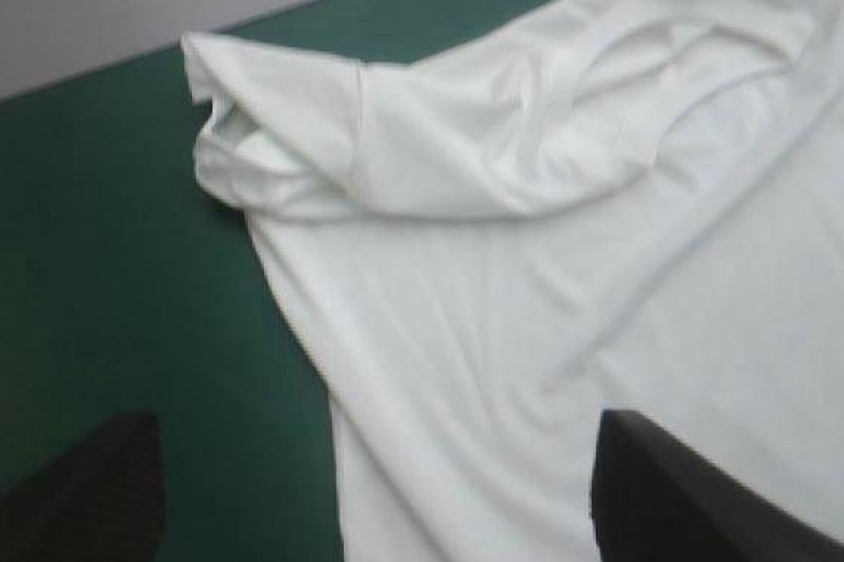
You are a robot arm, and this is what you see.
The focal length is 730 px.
<question>How far forward along the gripper's axis does the T-shirt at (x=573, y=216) sit relative to the gripper's fingertips? A rough figure will do.</question>
<answer>That'd be 349 mm.</answer>
<question>How far laterally do the gripper fingers have to travel to be aligned with the T-shirt? A rough figure will do.</question>
<answer>Roughly 129 mm right.</answer>
